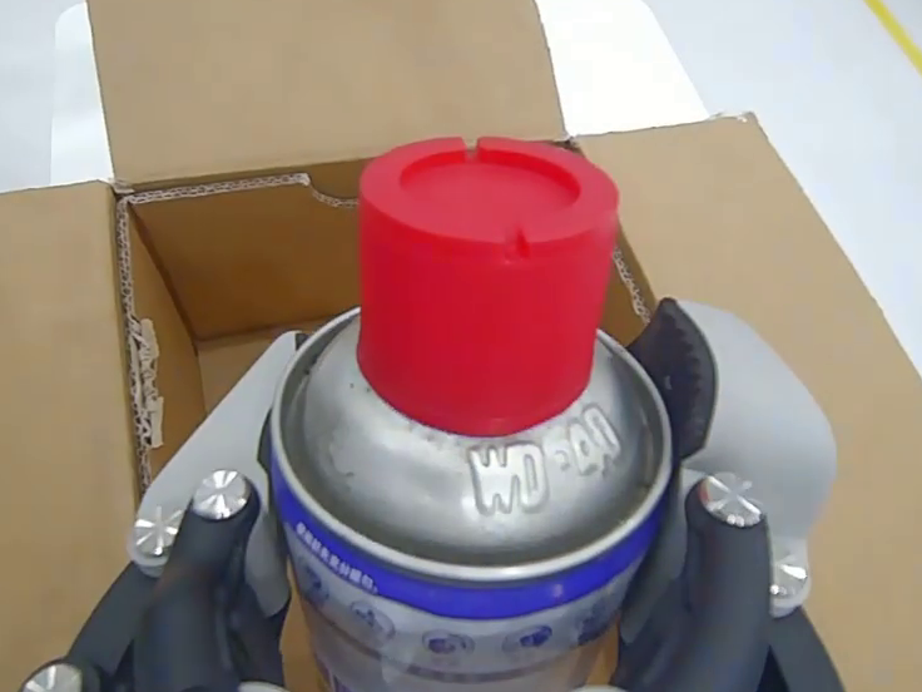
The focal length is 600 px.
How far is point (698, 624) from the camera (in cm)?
6.9
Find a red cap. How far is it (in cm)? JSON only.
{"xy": [486, 251], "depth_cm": 6.9}
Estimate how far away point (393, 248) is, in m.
0.07
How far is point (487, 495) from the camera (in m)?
0.08
